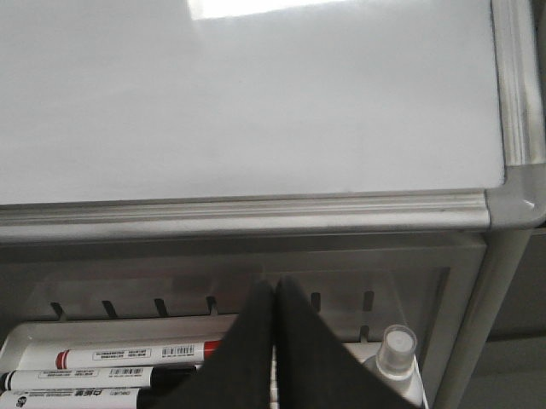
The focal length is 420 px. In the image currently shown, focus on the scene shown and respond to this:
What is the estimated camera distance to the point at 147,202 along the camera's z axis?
217mm

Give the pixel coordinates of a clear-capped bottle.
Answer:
(398, 351)

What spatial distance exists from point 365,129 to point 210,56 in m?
0.090

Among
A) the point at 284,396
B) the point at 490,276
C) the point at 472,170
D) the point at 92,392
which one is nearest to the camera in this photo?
the point at 284,396

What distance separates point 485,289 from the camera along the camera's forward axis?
266 millimetres

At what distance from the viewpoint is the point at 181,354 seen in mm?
314

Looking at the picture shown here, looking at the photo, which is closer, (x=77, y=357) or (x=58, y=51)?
(x=58, y=51)

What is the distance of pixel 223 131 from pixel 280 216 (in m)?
0.054

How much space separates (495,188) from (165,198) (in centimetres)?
16.8

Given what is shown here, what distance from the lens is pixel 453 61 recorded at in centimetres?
21.9

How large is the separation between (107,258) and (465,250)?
0.218m

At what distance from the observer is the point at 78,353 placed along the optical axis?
1.032 ft

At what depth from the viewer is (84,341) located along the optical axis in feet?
1.062

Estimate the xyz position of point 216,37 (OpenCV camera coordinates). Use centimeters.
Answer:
(-3.2, -8.4, 22.2)

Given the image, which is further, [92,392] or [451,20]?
[92,392]

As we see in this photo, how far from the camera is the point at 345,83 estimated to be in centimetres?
22.0

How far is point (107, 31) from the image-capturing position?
0.223 m

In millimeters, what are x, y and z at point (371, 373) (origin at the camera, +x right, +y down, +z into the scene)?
(16, 30, 71)
